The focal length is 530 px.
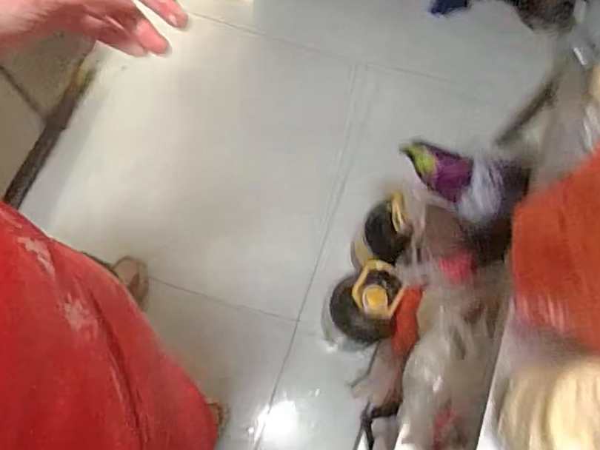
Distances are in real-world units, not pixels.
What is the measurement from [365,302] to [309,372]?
0.39 m

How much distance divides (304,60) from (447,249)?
916 millimetres

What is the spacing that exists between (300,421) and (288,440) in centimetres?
5.3

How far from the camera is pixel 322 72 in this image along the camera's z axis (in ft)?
5.21

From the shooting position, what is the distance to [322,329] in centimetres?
133.7

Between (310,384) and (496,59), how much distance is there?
1208 millimetres

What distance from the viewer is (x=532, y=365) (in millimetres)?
526

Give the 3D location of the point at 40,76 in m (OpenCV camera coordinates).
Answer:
(-0.588, -0.336, 1.190)

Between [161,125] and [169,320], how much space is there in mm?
581

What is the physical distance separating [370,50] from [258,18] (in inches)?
16.61

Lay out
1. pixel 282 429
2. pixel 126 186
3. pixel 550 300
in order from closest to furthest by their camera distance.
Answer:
pixel 550 300
pixel 282 429
pixel 126 186

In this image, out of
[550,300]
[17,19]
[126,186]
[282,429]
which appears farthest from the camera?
[126,186]

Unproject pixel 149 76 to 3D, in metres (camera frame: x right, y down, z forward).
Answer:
(-0.443, -0.436, 1.545)

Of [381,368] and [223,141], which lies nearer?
[381,368]

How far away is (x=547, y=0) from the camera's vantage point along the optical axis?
156.9 cm

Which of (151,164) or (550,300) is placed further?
(151,164)

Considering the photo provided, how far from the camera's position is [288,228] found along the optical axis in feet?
4.89

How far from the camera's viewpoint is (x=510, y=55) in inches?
67.52

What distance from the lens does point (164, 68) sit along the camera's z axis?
1558 millimetres

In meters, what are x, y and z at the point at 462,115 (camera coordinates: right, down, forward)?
(0.571, -0.386, 1.847)

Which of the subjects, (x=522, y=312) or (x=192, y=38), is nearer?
(x=522, y=312)

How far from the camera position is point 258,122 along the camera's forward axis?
5.202ft

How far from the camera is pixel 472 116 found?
72.14 inches
